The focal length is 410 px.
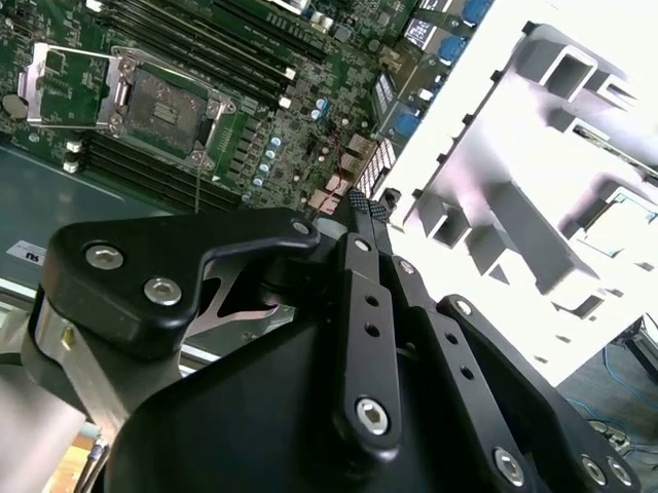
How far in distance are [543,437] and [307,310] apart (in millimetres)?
60

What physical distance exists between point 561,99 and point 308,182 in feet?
0.73

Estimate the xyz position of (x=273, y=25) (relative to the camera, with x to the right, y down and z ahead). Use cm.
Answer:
(-3.9, -16.2, 29.9)

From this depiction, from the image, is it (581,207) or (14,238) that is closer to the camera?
(14,238)

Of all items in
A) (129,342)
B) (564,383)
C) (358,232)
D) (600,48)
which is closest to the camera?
(129,342)

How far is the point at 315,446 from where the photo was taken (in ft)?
0.20

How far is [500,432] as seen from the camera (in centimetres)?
7.1

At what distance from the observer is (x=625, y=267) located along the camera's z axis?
0.42m

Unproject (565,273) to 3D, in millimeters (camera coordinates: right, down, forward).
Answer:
(152, 19, 258)

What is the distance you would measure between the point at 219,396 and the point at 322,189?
0.939 feet

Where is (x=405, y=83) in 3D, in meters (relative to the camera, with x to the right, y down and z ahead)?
(0.042, -0.087, 0.219)

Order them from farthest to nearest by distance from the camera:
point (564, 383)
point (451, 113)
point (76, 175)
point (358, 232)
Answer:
point (564, 383), point (76, 175), point (451, 113), point (358, 232)

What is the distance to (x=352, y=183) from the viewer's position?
33.5 centimetres

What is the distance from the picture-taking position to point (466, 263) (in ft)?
1.40

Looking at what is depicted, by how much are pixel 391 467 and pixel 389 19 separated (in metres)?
0.31

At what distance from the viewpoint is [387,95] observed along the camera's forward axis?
25.3 cm

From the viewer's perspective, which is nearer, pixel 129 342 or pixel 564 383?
pixel 129 342

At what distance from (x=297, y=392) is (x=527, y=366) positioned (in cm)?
6.2

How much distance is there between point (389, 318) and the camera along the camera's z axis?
9.0cm

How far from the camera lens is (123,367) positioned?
0.07 metres

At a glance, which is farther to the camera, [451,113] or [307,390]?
[451,113]

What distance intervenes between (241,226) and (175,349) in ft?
0.12

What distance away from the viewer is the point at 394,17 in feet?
0.96
